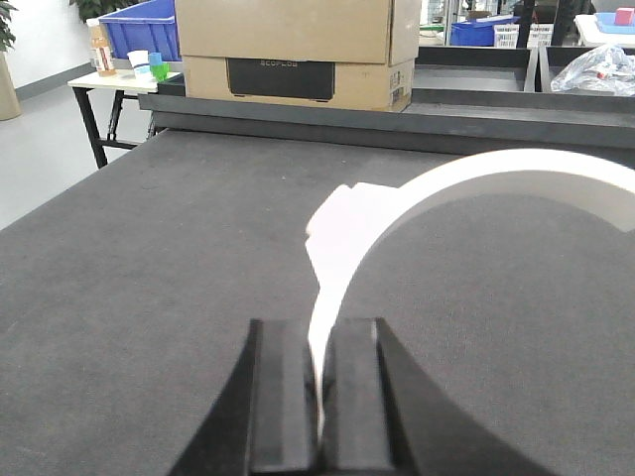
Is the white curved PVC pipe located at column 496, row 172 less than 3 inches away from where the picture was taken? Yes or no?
No
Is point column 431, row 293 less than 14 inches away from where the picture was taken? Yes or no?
No
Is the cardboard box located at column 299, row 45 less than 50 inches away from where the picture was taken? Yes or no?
Yes
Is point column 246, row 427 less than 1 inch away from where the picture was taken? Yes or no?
No
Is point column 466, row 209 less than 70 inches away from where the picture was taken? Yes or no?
Yes
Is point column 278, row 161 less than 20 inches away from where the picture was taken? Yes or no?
No
